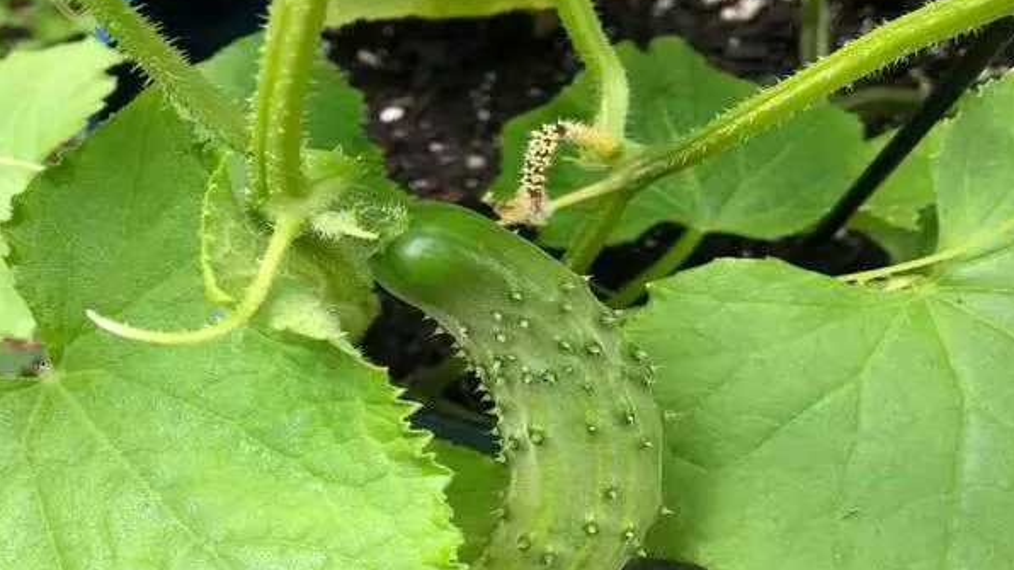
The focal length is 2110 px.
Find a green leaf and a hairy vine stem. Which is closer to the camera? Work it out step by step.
Green leaf: at (717, 184), depth: about 66.2 cm
Hairy vine stem: at (113, 9), depth: about 45.8 cm
Comparison: 45.8 < 66.2
Closer to the camera: hairy vine stem
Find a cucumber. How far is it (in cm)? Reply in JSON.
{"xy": [538, 410], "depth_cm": 48.4}
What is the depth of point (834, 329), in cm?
50.3
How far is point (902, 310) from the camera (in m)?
0.506
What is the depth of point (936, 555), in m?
0.485
